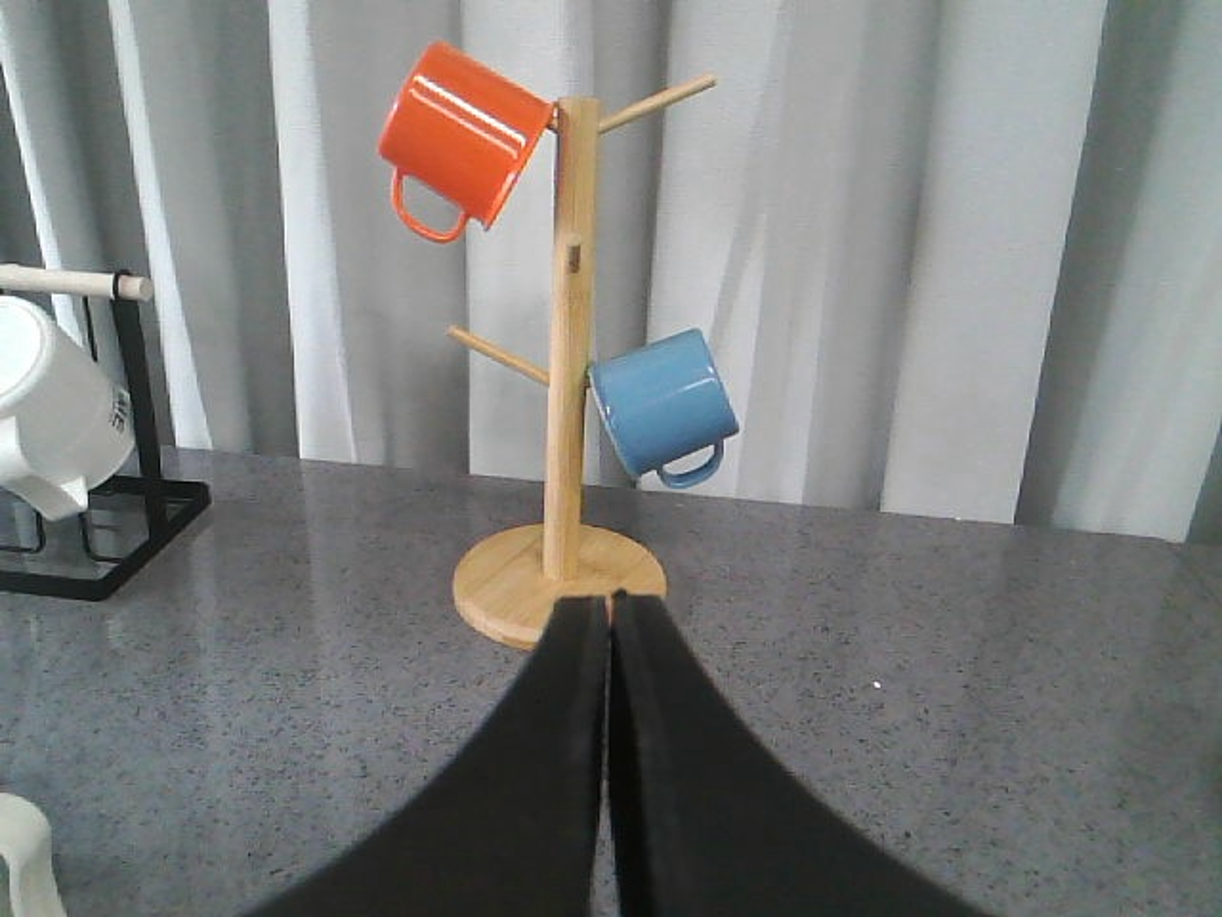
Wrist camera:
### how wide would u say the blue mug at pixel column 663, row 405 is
about 3 inches

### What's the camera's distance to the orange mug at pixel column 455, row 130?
about 18 inches

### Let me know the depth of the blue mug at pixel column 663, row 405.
about 20 inches

